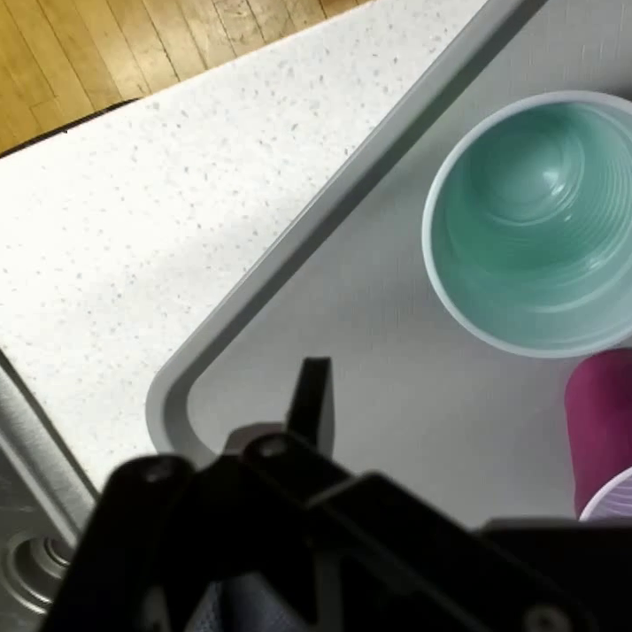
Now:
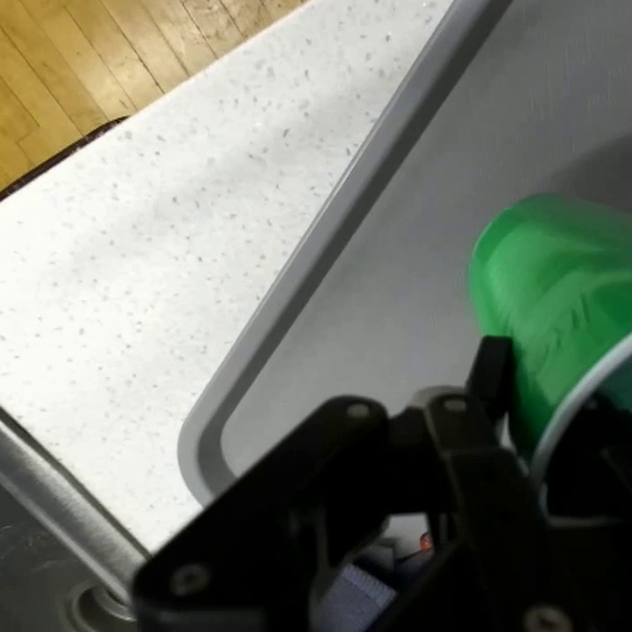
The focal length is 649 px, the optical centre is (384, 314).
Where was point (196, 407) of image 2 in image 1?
[172, 360]
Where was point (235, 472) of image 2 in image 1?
[196, 432]
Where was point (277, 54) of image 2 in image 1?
[298, 58]
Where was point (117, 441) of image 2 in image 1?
[92, 383]
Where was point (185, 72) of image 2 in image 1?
[205, 67]
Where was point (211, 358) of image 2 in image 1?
[193, 318]
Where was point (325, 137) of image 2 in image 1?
[328, 136]
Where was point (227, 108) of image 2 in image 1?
[247, 97]
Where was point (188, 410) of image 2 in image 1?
[163, 364]
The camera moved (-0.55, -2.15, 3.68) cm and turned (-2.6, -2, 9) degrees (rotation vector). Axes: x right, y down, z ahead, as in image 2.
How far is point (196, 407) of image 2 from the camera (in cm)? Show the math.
In image 1: (172, 360)
Lens distortion: small
With the camera's turn undone = (172, 360) rotated by (2.6, 2, -9) degrees = (205, 361)
Shift in y = 361 - 407 = -46 px
Pixels from centre = 361 - 314 = 47 px
Depth = (focal length × move down - pixels from centre × move ahead) / shift = (649 × (-2.15) - 47 × 3.68) / (-46) = (-1395.35 - 172.96) / (-46) = -1568.31 / (-46) = 34.1 cm
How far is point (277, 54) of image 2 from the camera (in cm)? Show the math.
In image 1: (298, 58)
Lens distortion: small
With the camera's turn undone = (298, 58) rotated by (2.6, 2, -9) degrees = (278, 40)
Shift in y = 40 - 54 = -14 px
Pixels from centre = 40 - 314 = -274 px
Depth = (focal length × move down - pixels from centre × move ahead) / shift = (649 × (-2.15) - (-274) × 3.68) / (-14) = (-1395.35 - (-1008.32)) / (-14) = -387.03 / (-14) = 27.6 cm
